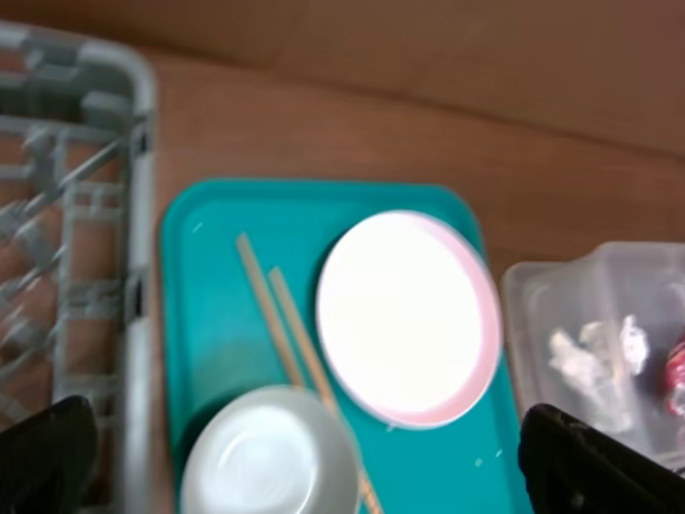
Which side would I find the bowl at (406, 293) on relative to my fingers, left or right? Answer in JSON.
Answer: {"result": "right"}
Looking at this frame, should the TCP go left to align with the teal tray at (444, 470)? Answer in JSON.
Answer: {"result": false}
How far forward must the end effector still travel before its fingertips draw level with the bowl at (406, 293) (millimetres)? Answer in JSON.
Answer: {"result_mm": 296}
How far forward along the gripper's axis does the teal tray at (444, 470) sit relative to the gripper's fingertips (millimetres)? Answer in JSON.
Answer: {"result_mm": 205}
